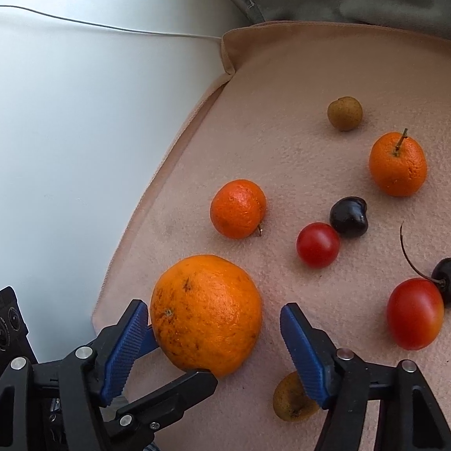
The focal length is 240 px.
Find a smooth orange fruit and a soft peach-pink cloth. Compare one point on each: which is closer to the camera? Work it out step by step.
Smooth orange fruit: pixel (206, 304), depth ≈ 11.6 cm
Soft peach-pink cloth: pixel (264, 130), depth ≈ 19.2 cm
Compare the depths: 11.6 < 19.2
Closer: smooth orange fruit
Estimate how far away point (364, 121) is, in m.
0.13
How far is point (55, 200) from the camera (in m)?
0.21
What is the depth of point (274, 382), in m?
0.12
